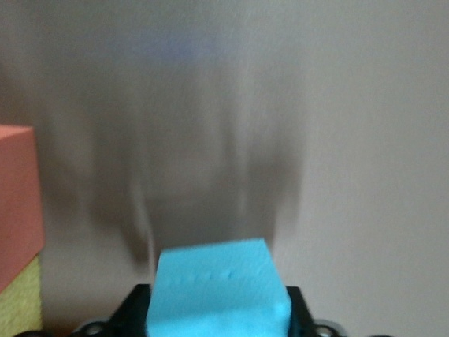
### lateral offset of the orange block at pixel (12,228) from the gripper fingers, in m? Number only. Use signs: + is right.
-0.086

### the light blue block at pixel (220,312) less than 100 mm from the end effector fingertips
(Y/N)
Y

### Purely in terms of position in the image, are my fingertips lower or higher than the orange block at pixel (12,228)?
lower

